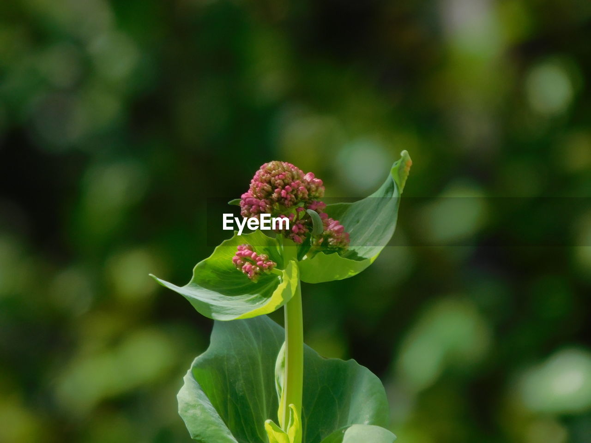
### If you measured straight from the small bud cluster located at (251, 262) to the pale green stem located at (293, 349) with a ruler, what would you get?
32 mm

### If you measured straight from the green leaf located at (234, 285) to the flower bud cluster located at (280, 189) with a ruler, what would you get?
39 mm

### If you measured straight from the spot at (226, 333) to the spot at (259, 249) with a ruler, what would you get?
54 mm

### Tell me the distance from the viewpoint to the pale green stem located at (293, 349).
342 mm

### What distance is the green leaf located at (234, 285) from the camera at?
347 mm

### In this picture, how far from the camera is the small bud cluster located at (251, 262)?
340 mm

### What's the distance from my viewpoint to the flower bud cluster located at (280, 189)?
332 mm

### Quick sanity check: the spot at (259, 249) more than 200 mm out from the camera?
Yes

